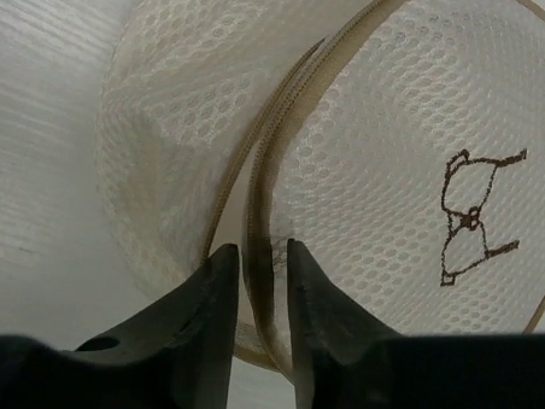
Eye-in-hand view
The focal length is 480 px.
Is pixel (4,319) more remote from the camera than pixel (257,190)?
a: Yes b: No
a: Yes
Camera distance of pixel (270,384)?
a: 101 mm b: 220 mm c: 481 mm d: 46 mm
b: 220 mm
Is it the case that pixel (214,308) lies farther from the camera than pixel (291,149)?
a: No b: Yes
a: No
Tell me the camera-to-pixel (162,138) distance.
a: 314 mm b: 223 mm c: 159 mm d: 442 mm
c: 159 mm
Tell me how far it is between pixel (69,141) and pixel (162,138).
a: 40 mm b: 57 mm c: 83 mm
a: 40 mm
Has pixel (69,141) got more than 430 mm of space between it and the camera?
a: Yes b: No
b: No
